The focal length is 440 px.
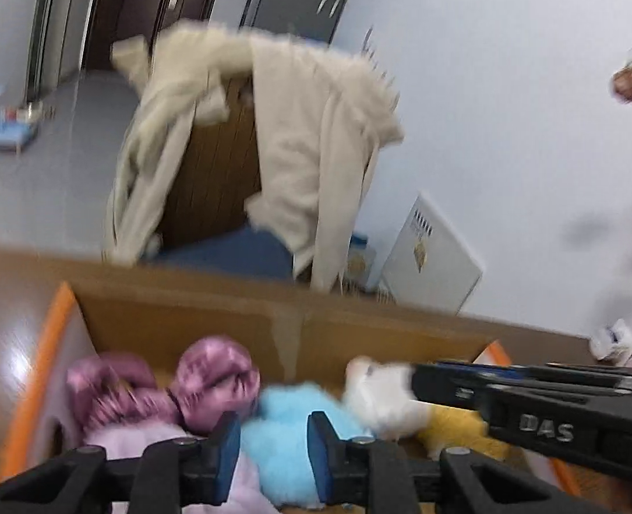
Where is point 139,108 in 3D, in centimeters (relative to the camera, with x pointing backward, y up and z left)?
(-76.3, 29.7, 33.2)

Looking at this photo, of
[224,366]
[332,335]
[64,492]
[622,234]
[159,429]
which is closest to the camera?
[64,492]

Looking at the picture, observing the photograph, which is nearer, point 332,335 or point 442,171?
point 332,335

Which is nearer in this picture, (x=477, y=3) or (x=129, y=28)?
(x=477, y=3)

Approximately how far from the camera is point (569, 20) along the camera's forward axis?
0.82m

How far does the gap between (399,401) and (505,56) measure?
1137 mm

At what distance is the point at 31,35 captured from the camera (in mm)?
2284

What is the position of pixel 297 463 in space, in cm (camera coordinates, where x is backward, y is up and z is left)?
(-22.8, -11.7, 0.9)

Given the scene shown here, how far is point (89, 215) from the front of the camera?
1.73 meters

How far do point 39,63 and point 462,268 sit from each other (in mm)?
3386

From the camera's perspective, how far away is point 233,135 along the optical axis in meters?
0.83

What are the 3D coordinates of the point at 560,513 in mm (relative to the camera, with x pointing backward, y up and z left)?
(-60, -44, -46)

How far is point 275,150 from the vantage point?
2.777ft

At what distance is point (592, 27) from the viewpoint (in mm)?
756

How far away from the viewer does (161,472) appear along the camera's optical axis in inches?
3.07

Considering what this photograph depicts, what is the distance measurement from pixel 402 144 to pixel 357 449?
1569 mm

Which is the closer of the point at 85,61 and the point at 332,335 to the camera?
the point at 332,335

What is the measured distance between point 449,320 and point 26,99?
3365 mm

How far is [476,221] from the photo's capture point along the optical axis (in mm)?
1118

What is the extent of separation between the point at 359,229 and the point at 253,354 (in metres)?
1.51

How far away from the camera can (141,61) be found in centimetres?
75.4

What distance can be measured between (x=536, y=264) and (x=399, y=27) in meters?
1.29

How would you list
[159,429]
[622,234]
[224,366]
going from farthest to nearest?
[622,234]
[224,366]
[159,429]
